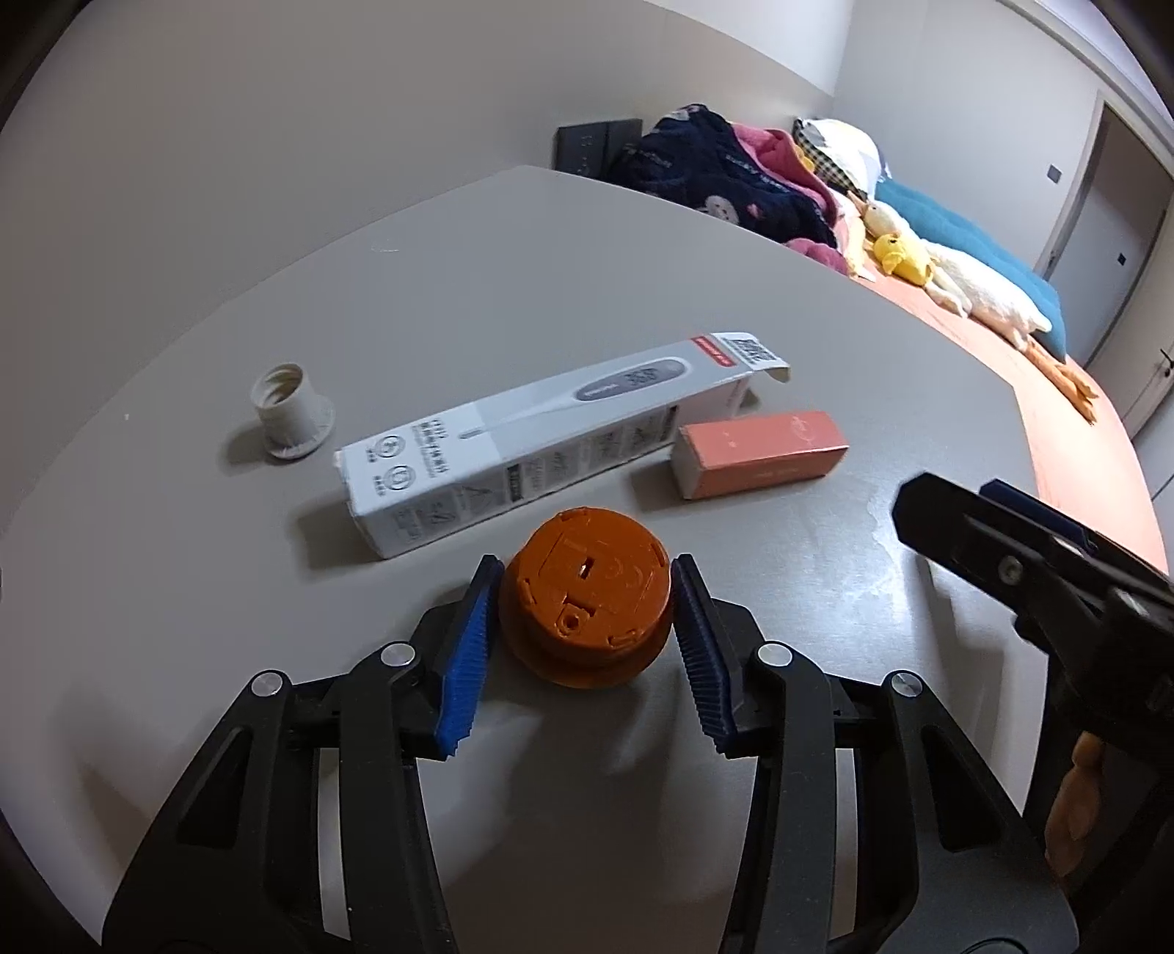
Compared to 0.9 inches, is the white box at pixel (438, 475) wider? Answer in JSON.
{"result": true}
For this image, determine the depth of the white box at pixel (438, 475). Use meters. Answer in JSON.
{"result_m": 0.116}
